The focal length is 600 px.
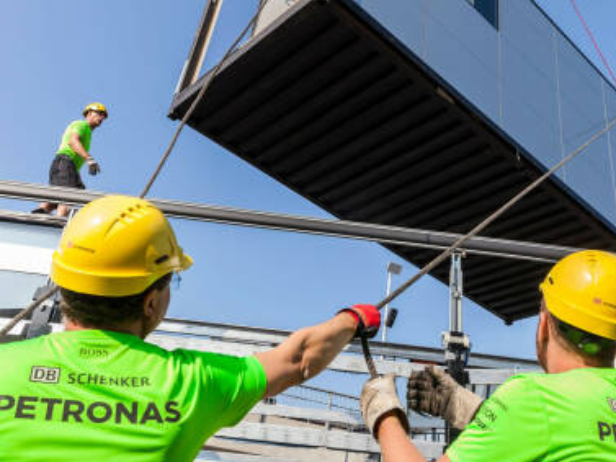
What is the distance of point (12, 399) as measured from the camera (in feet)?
4.77

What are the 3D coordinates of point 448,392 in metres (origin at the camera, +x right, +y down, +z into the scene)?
(0.54, 0.62, 2.31)

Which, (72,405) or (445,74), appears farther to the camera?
(445,74)

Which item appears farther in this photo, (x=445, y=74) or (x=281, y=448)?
(x=445, y=74)

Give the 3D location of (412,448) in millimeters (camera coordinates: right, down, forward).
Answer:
(310, 636, 1777)

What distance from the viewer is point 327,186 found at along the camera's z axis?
1166 cm

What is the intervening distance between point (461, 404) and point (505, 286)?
38.8 ft

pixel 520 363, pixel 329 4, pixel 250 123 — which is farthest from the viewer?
pixel 250 123

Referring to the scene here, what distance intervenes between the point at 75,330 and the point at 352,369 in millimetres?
2352

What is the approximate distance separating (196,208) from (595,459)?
2493 millimetres

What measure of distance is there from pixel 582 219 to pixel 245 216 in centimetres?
888

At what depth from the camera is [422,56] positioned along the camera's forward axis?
8595mm

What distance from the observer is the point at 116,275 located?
166 centimetres

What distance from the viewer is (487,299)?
14.2m

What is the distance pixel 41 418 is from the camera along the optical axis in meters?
1.44

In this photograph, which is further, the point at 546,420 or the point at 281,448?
the point at 281,448

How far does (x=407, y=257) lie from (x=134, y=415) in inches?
455

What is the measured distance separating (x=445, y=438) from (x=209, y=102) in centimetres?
783

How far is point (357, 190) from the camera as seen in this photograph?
11600 millimetres

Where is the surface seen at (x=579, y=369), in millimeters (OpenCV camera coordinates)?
(835, 427, 1813)

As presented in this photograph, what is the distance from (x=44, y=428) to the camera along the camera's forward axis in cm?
143

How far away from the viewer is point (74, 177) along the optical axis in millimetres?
8061

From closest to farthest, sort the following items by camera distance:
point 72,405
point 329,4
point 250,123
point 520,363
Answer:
point 72,405
point 520,363
point 329,4
point 250,123
